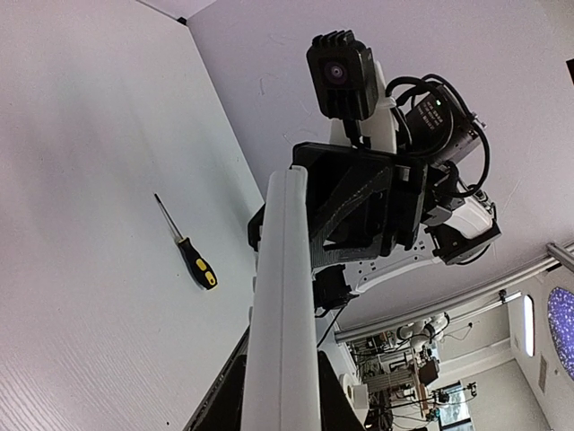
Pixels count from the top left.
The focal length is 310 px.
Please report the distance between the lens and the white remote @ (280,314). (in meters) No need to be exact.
0.07 m.
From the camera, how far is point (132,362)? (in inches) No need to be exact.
11 in.
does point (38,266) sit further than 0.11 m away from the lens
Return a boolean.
True
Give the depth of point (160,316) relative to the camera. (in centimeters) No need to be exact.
34 cm.
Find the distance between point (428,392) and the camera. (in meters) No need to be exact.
2.35 m.
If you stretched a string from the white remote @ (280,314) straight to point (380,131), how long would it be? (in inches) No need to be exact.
8 in.
